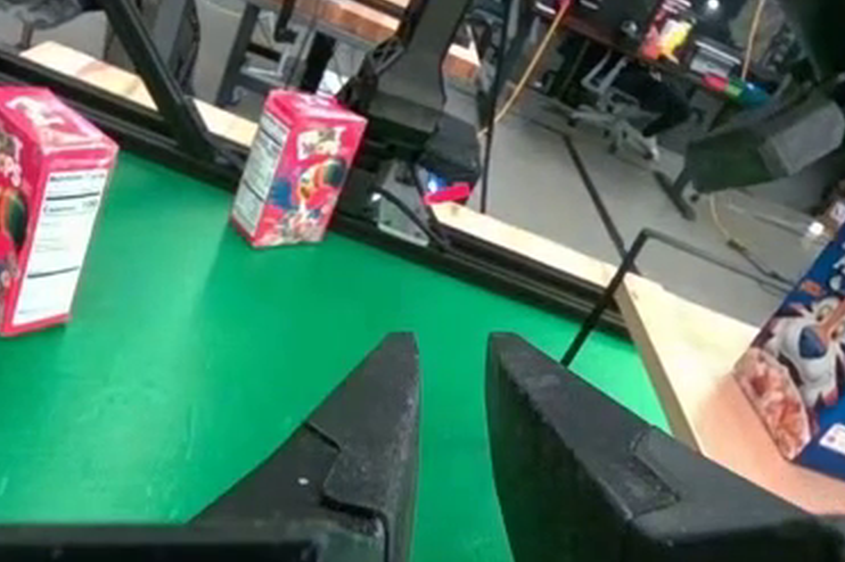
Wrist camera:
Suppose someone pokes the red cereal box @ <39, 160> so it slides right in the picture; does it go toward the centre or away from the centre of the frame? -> Toward the centre.
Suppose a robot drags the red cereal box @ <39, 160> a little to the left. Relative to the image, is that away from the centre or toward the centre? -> Away from the centre.
